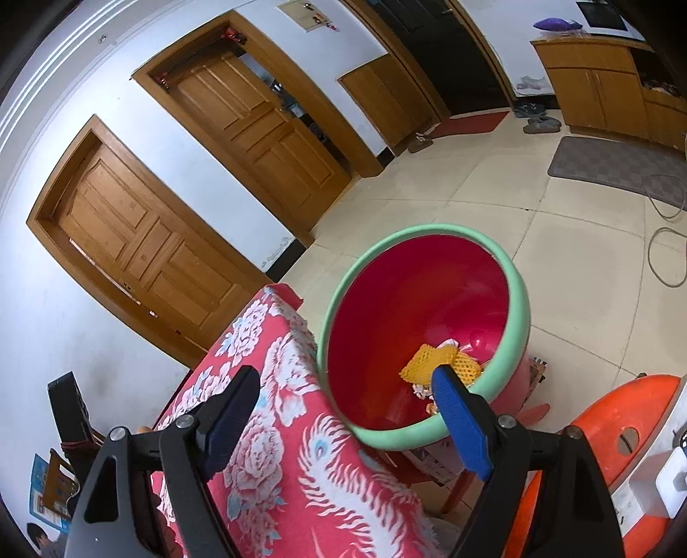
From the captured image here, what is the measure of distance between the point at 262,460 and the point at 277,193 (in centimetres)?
208.8

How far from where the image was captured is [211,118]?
4.938ft

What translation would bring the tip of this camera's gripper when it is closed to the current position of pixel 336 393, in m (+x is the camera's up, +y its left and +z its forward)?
(-0.073, 0.010, 0.161)

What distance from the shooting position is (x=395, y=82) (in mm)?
1783

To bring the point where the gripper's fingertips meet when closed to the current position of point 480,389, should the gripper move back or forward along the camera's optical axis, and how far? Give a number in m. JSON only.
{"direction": "forward", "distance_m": 0.023}

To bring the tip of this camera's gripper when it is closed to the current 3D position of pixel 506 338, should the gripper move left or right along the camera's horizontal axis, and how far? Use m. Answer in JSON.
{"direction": "right", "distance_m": 0.112}

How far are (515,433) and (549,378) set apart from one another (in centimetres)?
66.4

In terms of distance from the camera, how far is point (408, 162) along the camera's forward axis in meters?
1.88

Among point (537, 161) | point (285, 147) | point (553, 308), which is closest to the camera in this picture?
point (553, 308)

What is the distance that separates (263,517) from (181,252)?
2.03 meters

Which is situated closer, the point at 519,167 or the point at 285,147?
the point at 519,167

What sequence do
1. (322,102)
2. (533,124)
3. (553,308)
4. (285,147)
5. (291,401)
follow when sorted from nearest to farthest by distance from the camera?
1. (291,401)
2. (553,308)
3. (533,124)
4. (322,102)
5. (285,147)

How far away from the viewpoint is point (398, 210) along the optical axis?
150.0 cm

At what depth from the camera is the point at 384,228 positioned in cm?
147.6

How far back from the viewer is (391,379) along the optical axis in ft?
1.32

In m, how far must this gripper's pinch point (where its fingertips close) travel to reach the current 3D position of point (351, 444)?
0.10

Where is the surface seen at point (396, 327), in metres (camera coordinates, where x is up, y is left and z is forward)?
(-0.045, -0.080, 0.398)

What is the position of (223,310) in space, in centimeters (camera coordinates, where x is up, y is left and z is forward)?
(-10.0, 100.7, 204.0)

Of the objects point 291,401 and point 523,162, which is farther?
point 523,162

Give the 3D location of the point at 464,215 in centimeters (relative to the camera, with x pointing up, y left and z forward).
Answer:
(38.4, -55.8, 109.0)

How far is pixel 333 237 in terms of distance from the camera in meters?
1.83

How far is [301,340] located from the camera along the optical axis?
34.5cm

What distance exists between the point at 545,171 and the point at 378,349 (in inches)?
48.98

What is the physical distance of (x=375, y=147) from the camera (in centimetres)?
201.5

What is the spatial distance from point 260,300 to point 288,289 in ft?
0.28

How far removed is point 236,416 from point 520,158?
5.295 ft
